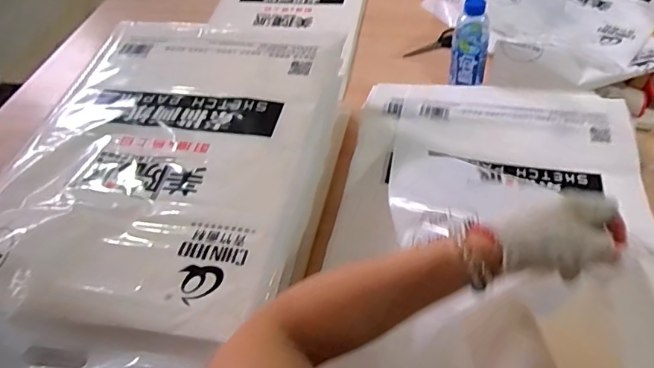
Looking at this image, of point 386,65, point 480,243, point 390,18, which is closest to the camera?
point 480,243

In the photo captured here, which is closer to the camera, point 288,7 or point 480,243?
point 480,243

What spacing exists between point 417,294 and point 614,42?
85.0cm

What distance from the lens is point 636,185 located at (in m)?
0.705

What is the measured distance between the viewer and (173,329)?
0.504m

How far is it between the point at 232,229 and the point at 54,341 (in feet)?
0.683

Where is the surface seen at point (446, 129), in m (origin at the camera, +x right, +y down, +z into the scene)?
(0.208, -0.093, 0.822)

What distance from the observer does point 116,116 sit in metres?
0.709

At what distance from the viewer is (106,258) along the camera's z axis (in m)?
0.558

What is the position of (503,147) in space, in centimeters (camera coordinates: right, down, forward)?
(29.7, -6.2, 79.2)

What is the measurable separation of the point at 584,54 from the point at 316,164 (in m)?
0.577

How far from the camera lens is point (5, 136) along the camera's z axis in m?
1.019

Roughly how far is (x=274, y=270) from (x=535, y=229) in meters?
0.326

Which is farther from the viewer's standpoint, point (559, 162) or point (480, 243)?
point (559, 162)

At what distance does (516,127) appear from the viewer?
811 millimetres

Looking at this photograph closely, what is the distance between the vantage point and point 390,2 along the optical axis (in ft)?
3.941

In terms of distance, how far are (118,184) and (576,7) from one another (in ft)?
3.264

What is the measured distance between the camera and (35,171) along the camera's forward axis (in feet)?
2.190

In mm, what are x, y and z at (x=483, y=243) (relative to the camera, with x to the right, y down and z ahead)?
(127, 47, 382)

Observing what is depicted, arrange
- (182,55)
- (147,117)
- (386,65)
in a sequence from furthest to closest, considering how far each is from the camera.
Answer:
(386,65) → (182,55) → (147,117)

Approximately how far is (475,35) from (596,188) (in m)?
0.364

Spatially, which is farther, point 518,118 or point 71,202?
point 518,118

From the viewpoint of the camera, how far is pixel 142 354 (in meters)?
0.515
